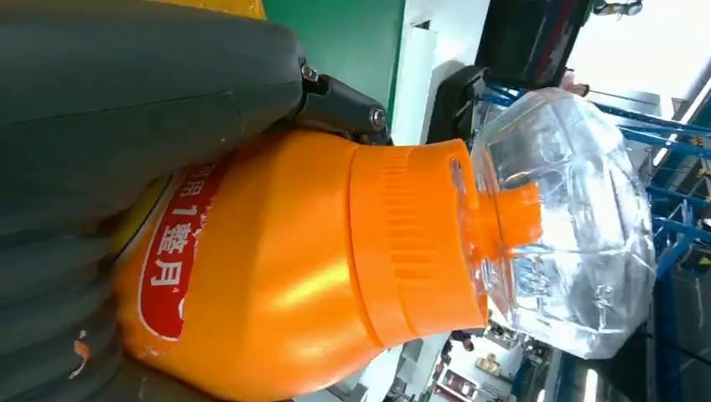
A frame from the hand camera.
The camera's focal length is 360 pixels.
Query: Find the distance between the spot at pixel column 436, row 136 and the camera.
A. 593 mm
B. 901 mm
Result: B
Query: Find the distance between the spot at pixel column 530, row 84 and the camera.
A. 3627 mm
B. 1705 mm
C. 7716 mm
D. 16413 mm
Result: B
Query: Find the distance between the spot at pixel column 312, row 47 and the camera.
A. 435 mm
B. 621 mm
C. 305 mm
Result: A
